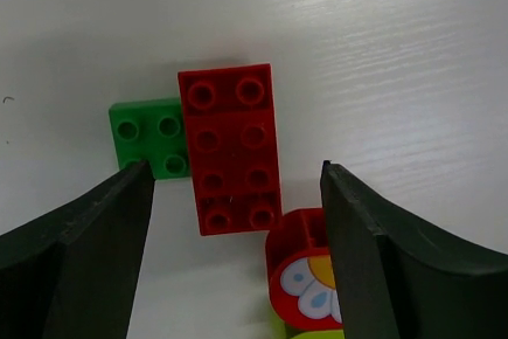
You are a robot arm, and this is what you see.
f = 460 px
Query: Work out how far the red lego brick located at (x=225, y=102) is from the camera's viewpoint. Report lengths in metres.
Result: Approximately 0.158 metres.
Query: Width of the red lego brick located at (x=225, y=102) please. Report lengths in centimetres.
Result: It's about 3.1 centimetres across.
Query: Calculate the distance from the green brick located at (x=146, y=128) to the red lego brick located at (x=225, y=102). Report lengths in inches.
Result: 1.5 inches or so.
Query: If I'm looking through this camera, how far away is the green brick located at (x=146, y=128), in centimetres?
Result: It's 17.8 centimetres away.
